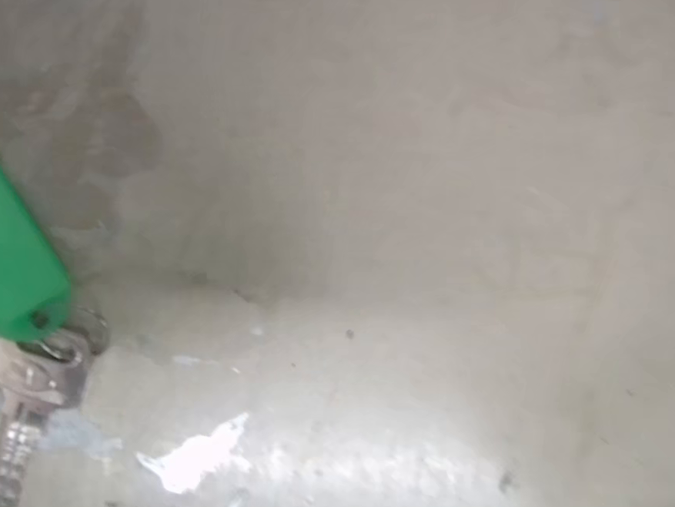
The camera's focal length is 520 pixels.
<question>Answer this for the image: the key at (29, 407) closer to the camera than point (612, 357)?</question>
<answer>yes</answer>
